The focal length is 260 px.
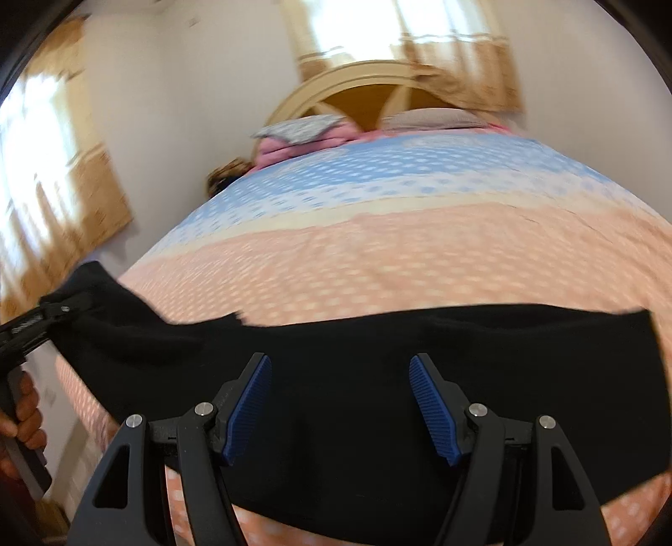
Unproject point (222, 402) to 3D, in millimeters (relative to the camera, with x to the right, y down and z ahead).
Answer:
(-39, 39, 75)

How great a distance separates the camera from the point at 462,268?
229mm

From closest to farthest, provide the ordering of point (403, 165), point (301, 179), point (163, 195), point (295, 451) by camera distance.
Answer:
point (295, 451) → point (403, 165) → point (301, 179) → point (163, 195)

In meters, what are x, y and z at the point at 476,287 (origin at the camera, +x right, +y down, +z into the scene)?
(0.121, 0.000, 0.202)

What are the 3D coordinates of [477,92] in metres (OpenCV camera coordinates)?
(0.922, -1.287, 1.143)

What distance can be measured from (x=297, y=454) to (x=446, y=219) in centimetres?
33.0

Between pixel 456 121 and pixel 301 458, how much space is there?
1.602m

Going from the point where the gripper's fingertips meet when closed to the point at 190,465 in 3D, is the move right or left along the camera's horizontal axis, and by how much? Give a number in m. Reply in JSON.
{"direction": "left", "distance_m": 0.038}

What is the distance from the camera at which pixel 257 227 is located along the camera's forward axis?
0.500 m

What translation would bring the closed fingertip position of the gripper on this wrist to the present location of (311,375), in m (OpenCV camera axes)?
(-0.017, 0.018, 0.023)

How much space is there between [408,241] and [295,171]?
785mm

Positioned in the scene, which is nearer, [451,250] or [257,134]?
[451,250]

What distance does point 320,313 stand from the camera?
24.0 cm

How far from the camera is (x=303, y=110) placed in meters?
1.522

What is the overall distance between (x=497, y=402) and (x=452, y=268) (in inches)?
6.12

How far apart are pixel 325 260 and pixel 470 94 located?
5.708 feet

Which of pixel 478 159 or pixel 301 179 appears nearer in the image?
pixel 478 159

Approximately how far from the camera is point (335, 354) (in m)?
0.162

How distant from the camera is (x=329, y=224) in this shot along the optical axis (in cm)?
41.5

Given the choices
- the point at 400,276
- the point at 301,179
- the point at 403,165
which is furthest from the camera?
the point at 301,179

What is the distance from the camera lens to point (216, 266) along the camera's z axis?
0.415 metres

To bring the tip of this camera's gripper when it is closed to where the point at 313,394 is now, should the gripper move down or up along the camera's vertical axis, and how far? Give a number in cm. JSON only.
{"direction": "down", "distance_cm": 2.6}

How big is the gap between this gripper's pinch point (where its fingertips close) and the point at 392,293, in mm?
118

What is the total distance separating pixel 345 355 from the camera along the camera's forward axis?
16.0 centimetres

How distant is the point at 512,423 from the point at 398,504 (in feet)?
0.220

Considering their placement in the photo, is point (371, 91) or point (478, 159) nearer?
point (478, 159)

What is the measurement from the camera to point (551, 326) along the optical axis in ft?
0.393
